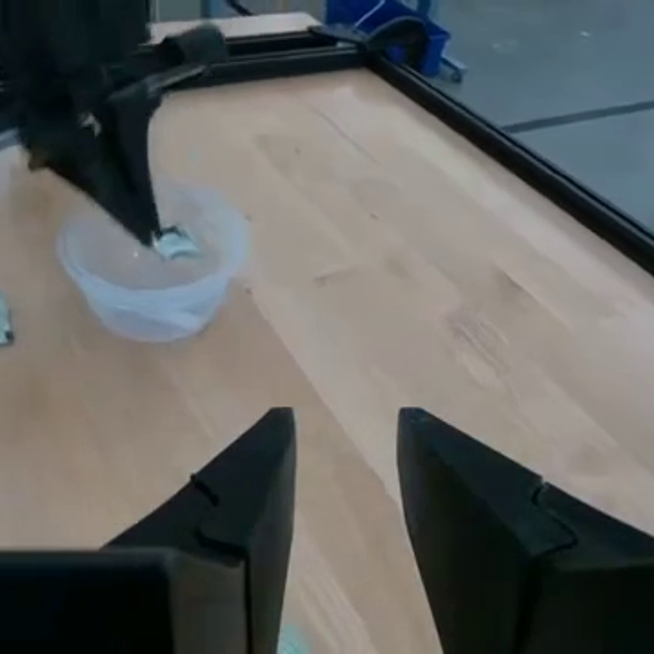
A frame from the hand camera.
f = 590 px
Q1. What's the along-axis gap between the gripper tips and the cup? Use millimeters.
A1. roughly 269mm

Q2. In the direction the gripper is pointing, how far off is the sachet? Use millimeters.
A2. roughly 277mm

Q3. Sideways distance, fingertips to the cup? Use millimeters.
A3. 94mm to the left

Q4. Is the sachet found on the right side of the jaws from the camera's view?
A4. nope

